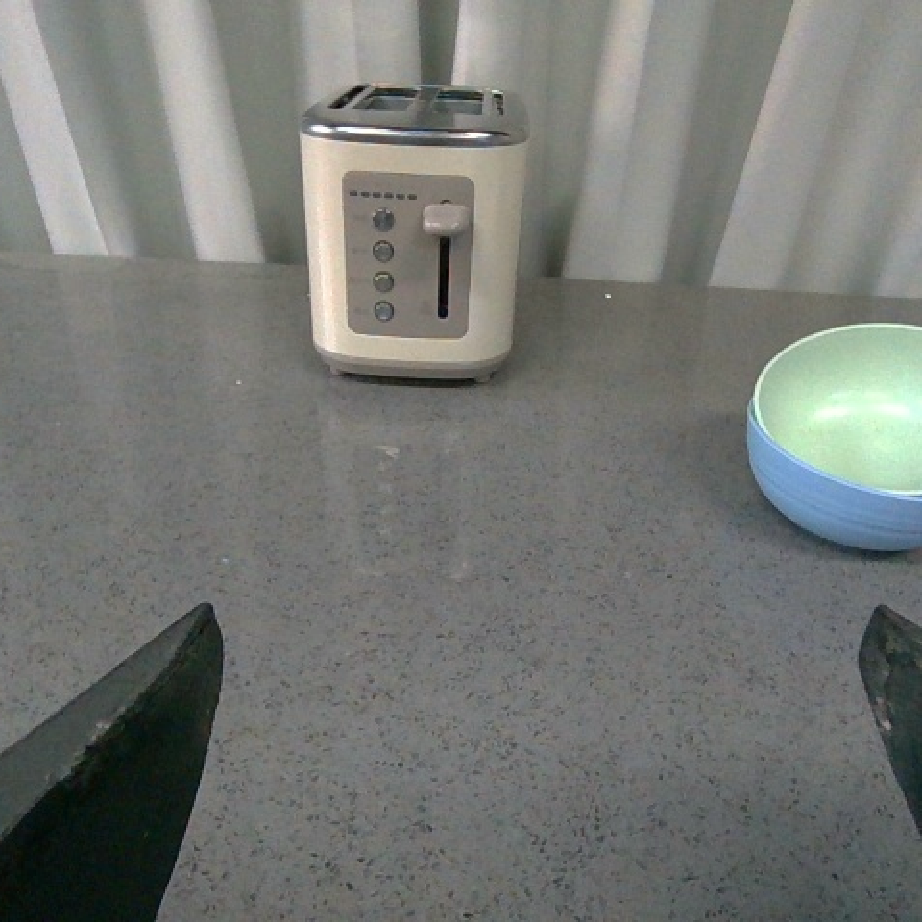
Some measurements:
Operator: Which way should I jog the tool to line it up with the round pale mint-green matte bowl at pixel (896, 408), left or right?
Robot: For the round pale mint-green matte bowl at pixel (896, 408), it's right.
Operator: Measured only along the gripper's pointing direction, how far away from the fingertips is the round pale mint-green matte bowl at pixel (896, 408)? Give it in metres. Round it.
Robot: Estimated 0.33 metres.
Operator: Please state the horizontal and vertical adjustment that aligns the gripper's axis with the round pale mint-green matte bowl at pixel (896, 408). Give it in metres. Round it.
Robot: The alignment correction needed for the round pale mint-green matte bowl at pixel (896, 408) in the gripper's frame is 0.25 metres right and 0.12 metres down.
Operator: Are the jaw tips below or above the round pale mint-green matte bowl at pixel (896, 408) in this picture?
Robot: In the picture, the jaw tips are below the round pale mint-green matte bowl at pixel (896, 408).
